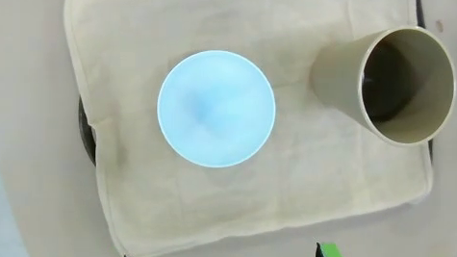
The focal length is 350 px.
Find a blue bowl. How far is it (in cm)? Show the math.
Location: (215, 102)
Edge pixels: (157, 108), (274, 108)
Apparent size = 274 − 157 = 117 px
Real size ≈ 11.7 cm
Depth = focal length × real size ÷ apparent size = 350 × 11.7 ÷ 117 = 35.0 cm
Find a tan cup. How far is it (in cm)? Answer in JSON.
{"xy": [389, 78], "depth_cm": 32.0}
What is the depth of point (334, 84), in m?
0.277
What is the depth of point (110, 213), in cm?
39.6
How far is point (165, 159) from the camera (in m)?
0.399
